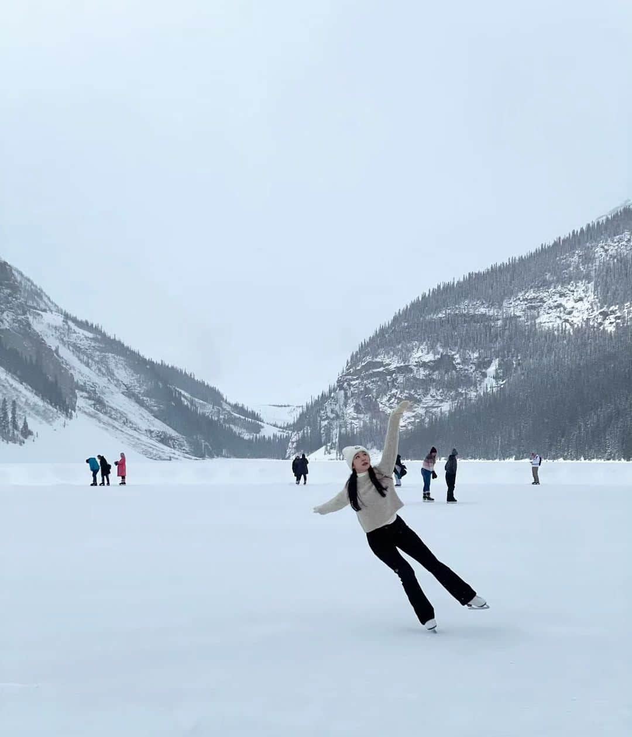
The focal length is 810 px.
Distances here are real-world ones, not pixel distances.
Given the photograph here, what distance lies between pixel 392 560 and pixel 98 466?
31297 millimetres

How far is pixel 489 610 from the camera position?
742 cm

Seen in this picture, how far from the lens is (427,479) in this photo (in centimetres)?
2472

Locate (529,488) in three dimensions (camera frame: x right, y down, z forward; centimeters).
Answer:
(790, 444, 3008)

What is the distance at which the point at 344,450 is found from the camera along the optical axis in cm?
702

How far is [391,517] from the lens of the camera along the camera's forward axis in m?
6.63

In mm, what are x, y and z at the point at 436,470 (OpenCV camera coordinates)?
(8637, 7299, 58188)

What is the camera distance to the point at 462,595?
6664mm

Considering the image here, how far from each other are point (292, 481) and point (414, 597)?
33.6 metres

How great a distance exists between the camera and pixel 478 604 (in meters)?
6.72

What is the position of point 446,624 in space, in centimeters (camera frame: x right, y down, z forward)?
(110, 217, 688)

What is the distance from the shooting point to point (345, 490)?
22.4 feet

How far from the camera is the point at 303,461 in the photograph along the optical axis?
3503 centimetres

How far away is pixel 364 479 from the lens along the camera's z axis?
673 centimetres
